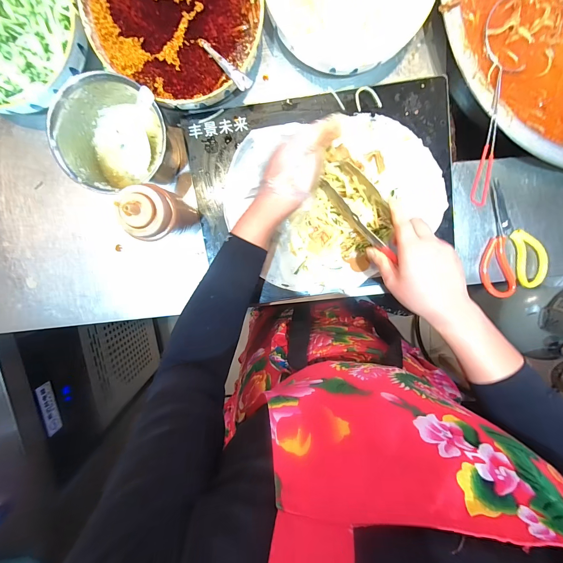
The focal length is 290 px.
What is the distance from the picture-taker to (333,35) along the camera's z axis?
1.277 feet

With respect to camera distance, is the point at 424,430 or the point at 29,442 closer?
the point at 424,430

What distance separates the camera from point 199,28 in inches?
15.16

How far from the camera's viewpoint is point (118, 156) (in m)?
0.437

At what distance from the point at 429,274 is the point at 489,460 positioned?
0.197m

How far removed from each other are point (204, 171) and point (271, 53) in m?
0.207

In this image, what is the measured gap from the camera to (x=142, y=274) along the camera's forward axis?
49.9 centimetres

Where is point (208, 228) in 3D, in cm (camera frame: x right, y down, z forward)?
(-11.4, -8.4, 45.0)

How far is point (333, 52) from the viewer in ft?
1.292

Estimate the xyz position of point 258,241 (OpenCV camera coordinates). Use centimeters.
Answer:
(-2.7, -4.8, 33.8)

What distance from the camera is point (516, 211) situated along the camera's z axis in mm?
481

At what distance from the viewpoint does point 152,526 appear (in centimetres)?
16.5

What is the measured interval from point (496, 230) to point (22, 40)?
764 millimetres

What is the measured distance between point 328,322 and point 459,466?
371 millimetres

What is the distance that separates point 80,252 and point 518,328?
114.2cm

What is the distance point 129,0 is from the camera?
37.8 centimetres

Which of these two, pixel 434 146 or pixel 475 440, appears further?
pixel 434 146

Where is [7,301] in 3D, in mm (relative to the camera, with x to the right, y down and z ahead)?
(-457, 33, 475)

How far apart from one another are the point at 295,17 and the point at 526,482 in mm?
529

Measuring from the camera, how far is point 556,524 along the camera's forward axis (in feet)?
0.486

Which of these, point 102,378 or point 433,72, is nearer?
point 433,72

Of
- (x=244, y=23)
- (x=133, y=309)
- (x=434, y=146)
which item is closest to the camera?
(x=244, y=23)

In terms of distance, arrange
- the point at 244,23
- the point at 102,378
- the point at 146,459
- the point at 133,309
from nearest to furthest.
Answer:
the point at 146,459 < the point at 244,23 < the point at 133,309 < the point at 102,378
